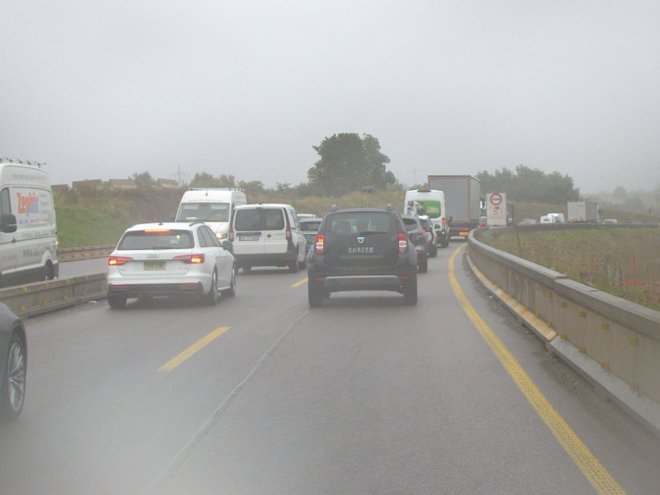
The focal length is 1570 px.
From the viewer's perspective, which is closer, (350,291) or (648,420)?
(648,420)

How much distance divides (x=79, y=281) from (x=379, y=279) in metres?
5.24

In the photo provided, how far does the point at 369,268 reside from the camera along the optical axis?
25.0 m

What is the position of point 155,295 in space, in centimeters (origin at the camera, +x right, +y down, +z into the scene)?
(-280, 77, 2533)

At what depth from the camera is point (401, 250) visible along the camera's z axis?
983 inches

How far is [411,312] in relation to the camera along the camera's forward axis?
24900 millimetres

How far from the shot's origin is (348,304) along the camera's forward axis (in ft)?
82.5

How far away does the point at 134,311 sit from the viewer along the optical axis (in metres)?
25.3

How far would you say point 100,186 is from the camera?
2522 cm

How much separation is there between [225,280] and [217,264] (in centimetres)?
39

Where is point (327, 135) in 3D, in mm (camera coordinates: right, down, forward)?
(-39, -1768, 25009)

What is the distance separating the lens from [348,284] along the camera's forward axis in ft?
82.6

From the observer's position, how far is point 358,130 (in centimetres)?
2495

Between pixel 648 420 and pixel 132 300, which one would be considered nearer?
pixel 648 420

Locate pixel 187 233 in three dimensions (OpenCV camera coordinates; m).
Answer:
(-2.29, -0.21, 25.33)

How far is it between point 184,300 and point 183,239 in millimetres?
991

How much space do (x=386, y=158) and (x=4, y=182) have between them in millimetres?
7814

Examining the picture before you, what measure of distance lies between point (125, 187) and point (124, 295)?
5.65 ft

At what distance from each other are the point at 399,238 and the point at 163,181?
3.90 m

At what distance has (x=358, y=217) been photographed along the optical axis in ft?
82.2
